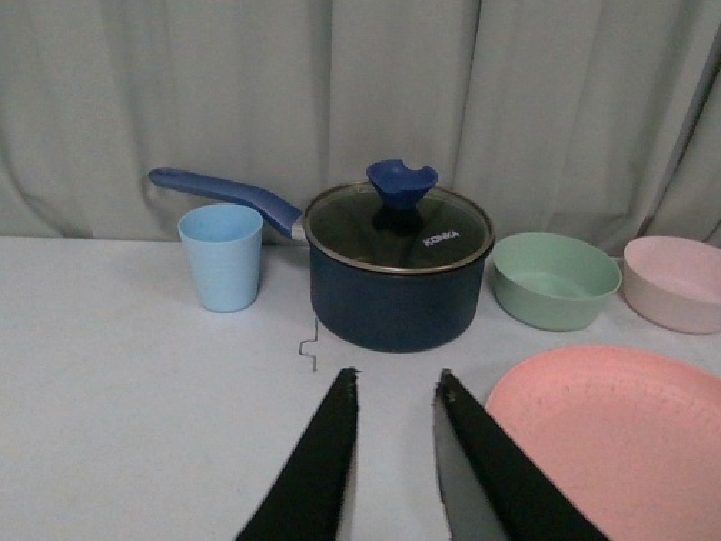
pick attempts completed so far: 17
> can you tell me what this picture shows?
a gripper reaches over a white table with a dark blue lidded pot, a light blue cup, a green bowl, a pink bowl and a pink plate, with a grey curtain behind.
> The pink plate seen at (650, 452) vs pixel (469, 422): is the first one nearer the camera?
No.
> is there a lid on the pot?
yes, the pot has a lid on it.
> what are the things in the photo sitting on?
a white tabletop
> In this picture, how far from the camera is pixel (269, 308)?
54.7 cm.
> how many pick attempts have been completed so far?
17 pick attempts have been completed so far.
